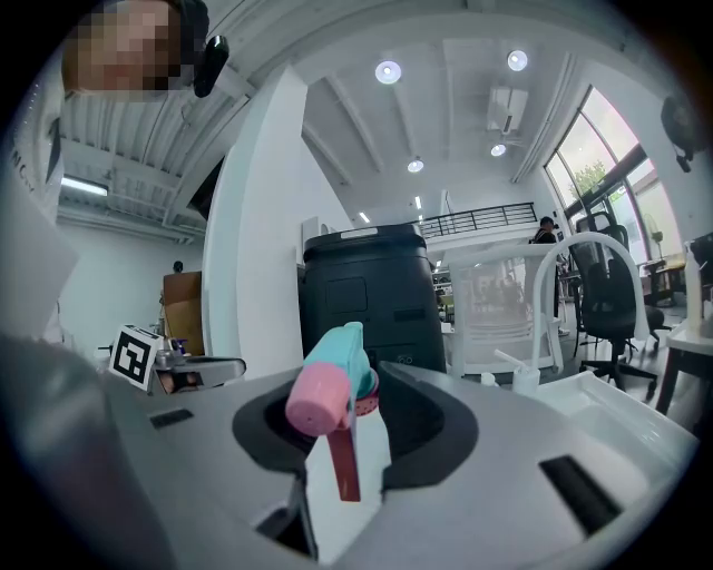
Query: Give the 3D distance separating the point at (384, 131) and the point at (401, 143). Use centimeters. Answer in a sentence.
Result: The real-world distance between the point at (384, 131) and the point at (401, 143) is approximately 66 centimeters.
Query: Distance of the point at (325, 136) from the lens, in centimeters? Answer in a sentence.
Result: The point at (325, 136) has a depth from the camera of 389 centimeters.
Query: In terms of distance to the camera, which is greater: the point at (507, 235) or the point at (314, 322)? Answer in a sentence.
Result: Comparing the point at (314, 322) and the point at (507, 235), the more distant object is the point at (507, 235).
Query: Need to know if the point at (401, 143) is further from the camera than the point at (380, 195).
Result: no
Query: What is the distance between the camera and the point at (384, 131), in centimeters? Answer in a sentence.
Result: The range from the camera to the point at (384, 131) is 379 centimeters.
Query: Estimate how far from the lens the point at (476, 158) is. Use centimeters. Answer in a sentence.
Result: Looking through the camera, the point at (476, 158) is about 408 centimeters away.
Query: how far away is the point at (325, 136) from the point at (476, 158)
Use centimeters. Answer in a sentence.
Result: Going straight from the point at (476, 158) to the point at (325, 136) covers 483 centimeters.
